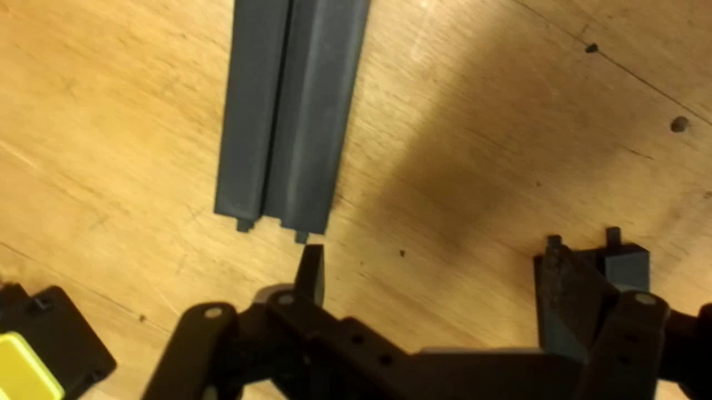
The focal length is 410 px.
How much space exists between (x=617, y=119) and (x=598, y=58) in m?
0.04

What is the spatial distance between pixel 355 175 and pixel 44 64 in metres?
0.20

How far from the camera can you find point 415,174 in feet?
0.84

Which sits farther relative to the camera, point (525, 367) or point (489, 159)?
point (489, 159)

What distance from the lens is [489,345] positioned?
0.939ft

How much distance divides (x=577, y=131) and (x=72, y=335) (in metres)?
0.36

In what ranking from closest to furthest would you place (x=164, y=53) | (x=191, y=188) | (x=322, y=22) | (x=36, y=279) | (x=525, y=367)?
(x=525, y=367) → (x=322, y=22) → (x=164, y=53) → (x=191, y=188) → (x=36, y=279)

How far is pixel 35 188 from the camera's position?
27.5 centimetres

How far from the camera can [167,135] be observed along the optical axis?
0.26 m

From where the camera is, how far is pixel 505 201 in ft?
0.85

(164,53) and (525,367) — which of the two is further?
(164,53)

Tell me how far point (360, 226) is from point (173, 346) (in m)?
0.18

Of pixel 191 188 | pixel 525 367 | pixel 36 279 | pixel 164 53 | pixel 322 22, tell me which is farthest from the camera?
pixel 36 279

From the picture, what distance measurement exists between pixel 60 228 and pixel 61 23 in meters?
0.13

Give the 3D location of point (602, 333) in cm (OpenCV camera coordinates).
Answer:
(5.6, 3.0, 9.4)

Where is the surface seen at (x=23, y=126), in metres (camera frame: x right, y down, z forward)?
(-0.216, -0.049, 0.264)

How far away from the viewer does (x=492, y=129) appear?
0.25 metres

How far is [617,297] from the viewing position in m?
0.12

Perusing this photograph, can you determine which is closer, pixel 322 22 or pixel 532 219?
pixel 322 22

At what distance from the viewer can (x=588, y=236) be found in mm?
260

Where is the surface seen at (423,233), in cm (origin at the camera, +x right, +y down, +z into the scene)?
(4.3, 2.0, 26.7)

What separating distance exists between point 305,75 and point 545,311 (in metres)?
0.21

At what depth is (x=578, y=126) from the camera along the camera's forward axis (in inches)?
9.54
